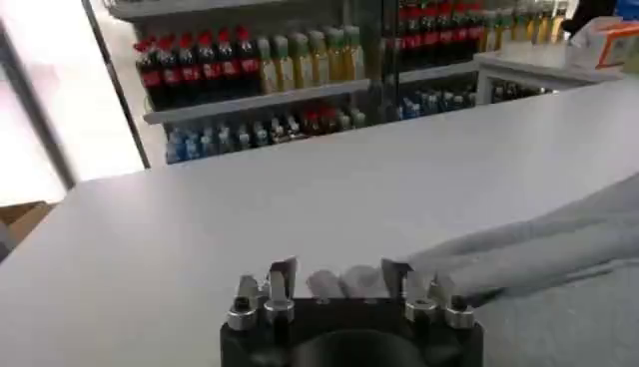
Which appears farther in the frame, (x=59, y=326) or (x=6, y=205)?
(x=6, y=205)

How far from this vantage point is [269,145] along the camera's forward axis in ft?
4.648

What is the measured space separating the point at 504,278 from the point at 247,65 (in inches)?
47.44

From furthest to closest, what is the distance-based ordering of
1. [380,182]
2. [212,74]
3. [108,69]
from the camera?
1. [212,74]
2. [108,69]
3. [380,182]

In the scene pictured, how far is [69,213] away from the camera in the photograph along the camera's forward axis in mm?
446

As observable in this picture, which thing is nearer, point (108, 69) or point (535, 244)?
point (535, 244)

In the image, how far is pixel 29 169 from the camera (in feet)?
5.971

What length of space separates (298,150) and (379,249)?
29.3 cm

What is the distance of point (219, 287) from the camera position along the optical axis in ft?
0.967

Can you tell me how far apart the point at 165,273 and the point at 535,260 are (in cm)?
33.1

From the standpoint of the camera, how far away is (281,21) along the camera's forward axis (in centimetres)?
152.0

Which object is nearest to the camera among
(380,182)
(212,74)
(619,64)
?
(380,182)

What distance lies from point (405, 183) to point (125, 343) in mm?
340

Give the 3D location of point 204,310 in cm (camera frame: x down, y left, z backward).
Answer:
(10.2, 9.7, -27.3)

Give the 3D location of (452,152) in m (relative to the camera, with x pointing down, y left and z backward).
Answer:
(-0.055, -0.202, -0.503)

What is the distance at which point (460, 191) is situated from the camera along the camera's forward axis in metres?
0.399

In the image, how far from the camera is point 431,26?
1.369 m

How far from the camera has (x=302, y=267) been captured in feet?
1.010

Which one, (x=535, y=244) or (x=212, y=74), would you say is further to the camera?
(x=212, y=74)

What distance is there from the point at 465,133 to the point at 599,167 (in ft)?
0.633

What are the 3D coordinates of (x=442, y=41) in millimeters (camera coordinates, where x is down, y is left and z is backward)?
(-624, -521, -1397)

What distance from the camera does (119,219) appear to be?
41.9cm

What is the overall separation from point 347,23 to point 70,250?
1.578 meters
